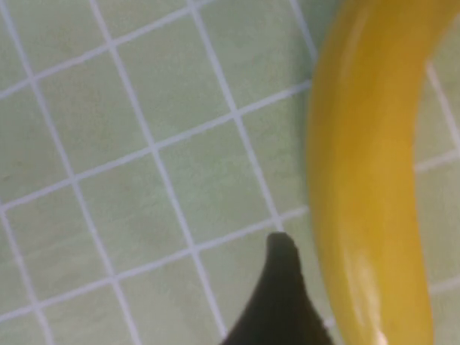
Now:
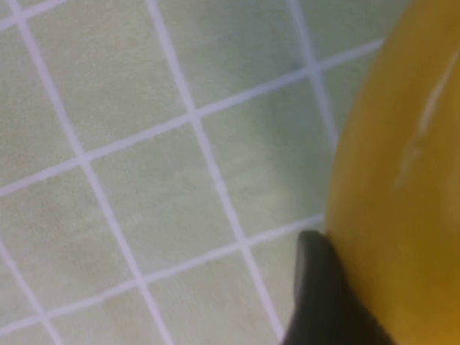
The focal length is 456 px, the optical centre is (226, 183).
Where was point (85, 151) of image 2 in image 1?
[155, 142]
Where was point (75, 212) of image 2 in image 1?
[144, 190]
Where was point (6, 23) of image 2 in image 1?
[102, 48]
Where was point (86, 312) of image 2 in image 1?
[149, 273]
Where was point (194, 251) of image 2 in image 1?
[235, 223]
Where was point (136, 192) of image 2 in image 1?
[191, 175]
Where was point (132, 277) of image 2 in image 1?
[186, 246]
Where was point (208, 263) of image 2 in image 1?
[247, 234]
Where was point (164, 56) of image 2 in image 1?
[215, 69]
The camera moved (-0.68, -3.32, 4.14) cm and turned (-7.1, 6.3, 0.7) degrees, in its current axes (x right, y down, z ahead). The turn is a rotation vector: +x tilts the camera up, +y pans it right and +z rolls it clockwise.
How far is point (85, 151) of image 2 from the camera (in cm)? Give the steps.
In image 1: (155, 142)
Lens distortion: small
Without the rotation = (155, 142) rotated by (7.1, -6.3, -0.7) degrees = (100, 84)
Shift in y = 84 - 151 = -67 px
Pixels from centre = 84 - 183 = -99 px
Depth = (focal length × move down - pixels from centre × move ahead) / shift = (456 × (-3.32) - (-99) × 4.14) / (-67) = (-1513.92 - (-409.86)) / (-67) = -1104.06 / (-67) = 16.5 cm
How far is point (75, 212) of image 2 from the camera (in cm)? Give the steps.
In image 1: (144, 190)
Lens distortion: small
Without the rotation = (144, 190) rotated by (7.1, -6.3, -0.7) degrees = (90, 134)
Shift in y = 134 - 212 = -78 px
Pixels from centre = 134 - 183 = -49 px
Depth = (focal length × move down - pixels from centre × move ahead) / shift = (456 × (-3.32) - (-49) × 4.14) / (-78) = (-1513.92 - (-202.86)) / (-78) = -1311.06 / (-78) = 16.8 cm
